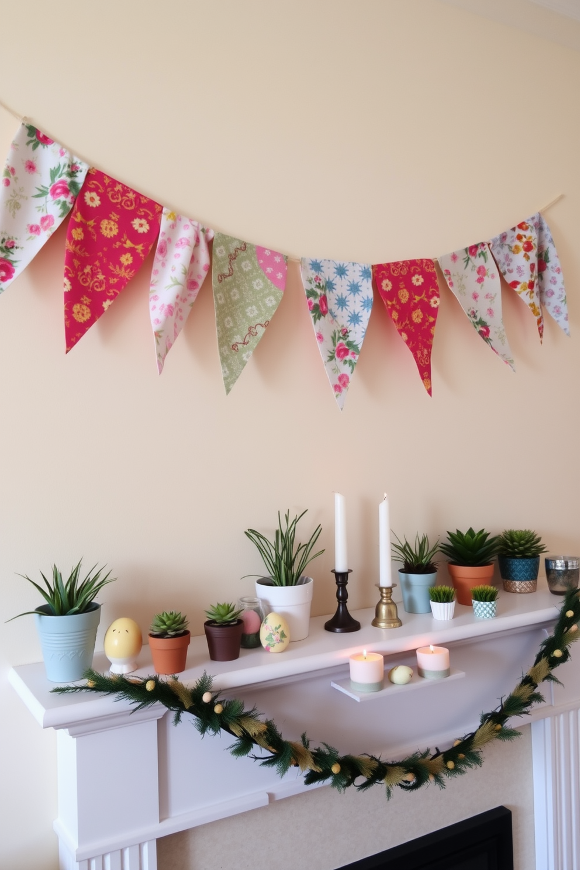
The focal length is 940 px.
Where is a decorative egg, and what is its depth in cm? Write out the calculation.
Position in the image: (123, 645)
Edge pixels: (121, 672), (124, 616)
Apparent size = √((124 − 121)² + (672 − 616)²) = 56 px
Physical size ≈ 8.5 cm
Depth = focal length × physical size ÷ apparent size = 940 × 8.5 ÷ 56 = 142.7 cm
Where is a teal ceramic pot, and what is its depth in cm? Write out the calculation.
Position in the image: (67, 642)
Edge pixels: (62, 682), (71, 614)
Apparent size = √((71 − 62)² + (682 − 614)²) = 69 px
Physical size ≈ 10.1 cm
Depth = focal length × physical size ÷ apparent size = 940 × 10.1 ÷ 69 = 137.6 cm
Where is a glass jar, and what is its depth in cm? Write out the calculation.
Position in the image: (251, 621)
Edge pixels: (251, 597), (251, 648)
Apparent size = 648 − 597 = 51 px
Physical size ≈ 8.4 cm
Depth = focal length × physical size ÷ apparent size = 940 × 8.4 ÷ 51 = 154.8 cm
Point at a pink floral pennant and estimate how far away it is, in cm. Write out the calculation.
Position in the image: (176, 278)
Edge pixels: (159, 373), (187, 218)
Apparent size = √((187 − 159)² + (373 − 218)²) = 158 px
Physical size ≈ 26.5 cm
Depth = focal length × physical size ÷ apparent size = 940 × 26.5 ÷ 158 = 157.7 cm
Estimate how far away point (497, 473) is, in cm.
197.9
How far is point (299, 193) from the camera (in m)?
1.76
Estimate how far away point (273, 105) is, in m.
1.74
